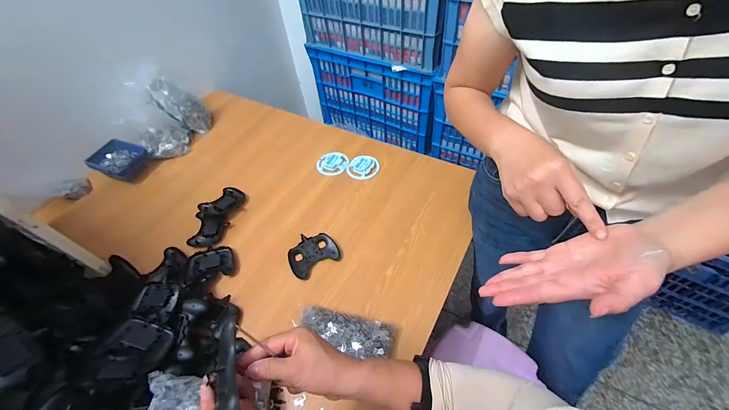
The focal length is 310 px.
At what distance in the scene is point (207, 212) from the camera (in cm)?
96.7

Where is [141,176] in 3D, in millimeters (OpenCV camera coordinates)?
(-869, -110, 1191)

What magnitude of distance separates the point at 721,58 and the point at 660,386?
1499 millimetres

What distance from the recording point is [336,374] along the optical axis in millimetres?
327

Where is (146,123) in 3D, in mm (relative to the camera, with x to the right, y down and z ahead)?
(-892, -332, 1255)

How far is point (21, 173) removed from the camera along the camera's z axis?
1.045m

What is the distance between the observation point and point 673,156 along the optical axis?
0.359m

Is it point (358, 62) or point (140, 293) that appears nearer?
point (140, 293)

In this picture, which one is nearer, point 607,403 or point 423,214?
point 423,214

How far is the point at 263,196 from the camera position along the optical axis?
39.50 inches

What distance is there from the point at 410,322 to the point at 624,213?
44.2cm

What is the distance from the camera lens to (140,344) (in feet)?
2.047

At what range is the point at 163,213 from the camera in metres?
1.000

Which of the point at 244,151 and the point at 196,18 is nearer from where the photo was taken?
the point at 244,151

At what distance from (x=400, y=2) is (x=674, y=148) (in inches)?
37.58

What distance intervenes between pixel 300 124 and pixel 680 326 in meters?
1.834

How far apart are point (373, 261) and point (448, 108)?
16.20 inches

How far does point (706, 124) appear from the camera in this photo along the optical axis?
0.325 m

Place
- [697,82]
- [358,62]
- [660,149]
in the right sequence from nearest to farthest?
[697,82] → [660,149] → [358,62]

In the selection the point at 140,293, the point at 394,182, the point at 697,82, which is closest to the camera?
the point at 697,82

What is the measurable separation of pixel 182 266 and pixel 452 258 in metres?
0.730

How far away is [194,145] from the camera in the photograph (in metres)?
1.275

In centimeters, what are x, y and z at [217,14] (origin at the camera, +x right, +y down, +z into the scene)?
(-77.1, -100.2, 160.7)
